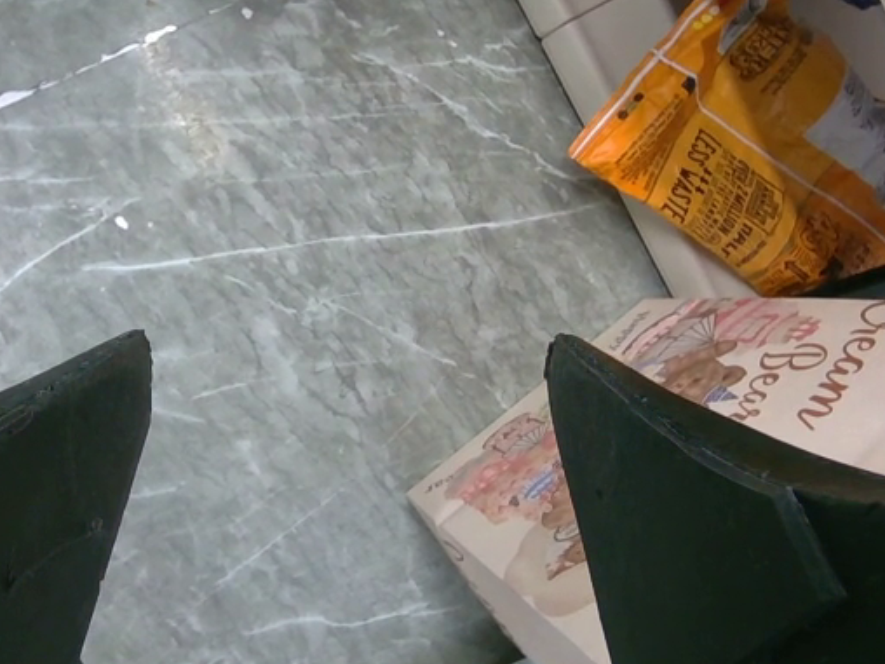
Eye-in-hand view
Question: So is the orange snack packet at (x=746, y=129) left of the fingers, or right of them?
Answer: right

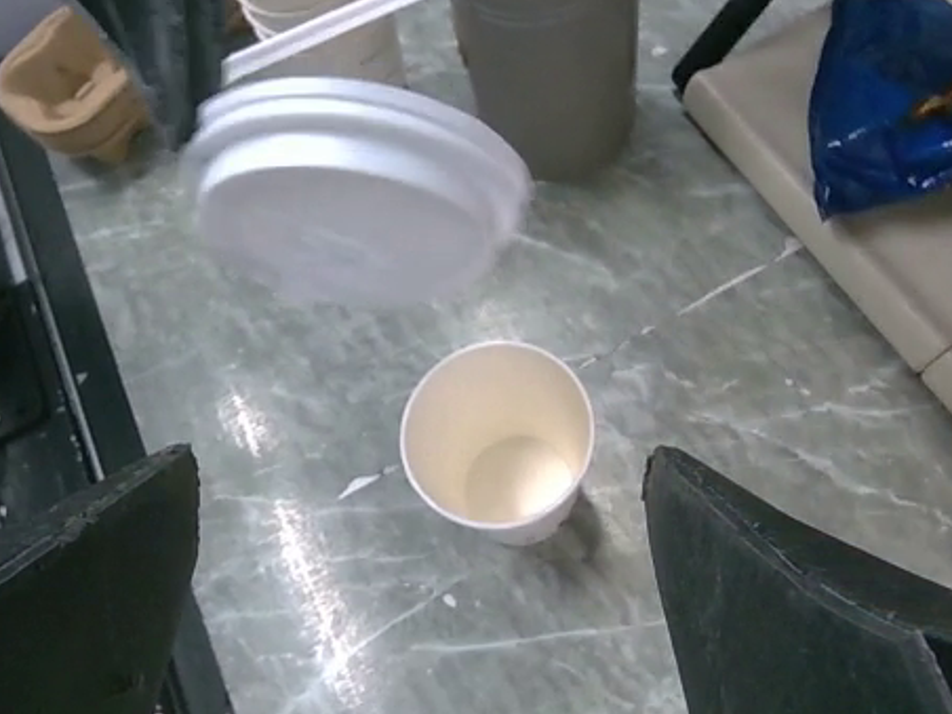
Question: So is the lid at (x=344, y=190) left of the fingers, or right of them?
Answer: left

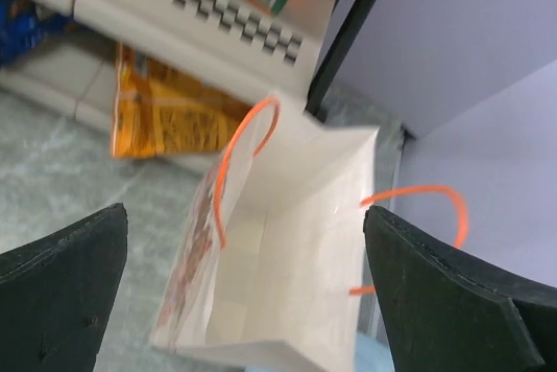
Question: So is the paper bag at (x=269, y=261) left of the fingers, or right of them?
Answer: right

